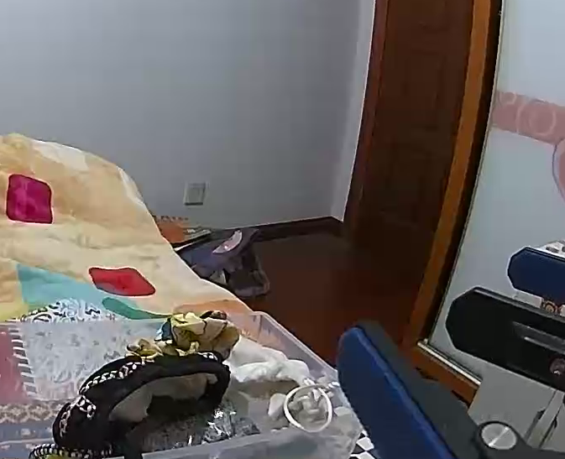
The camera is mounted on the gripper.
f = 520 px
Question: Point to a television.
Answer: I can't spot any television.

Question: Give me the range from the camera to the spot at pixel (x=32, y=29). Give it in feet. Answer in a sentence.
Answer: It's 4.6 feet away.

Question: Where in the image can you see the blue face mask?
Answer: There isn't a blue face mask in this view.

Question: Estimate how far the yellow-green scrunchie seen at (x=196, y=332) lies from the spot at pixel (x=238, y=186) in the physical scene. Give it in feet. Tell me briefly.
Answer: 6.3 feet or so.

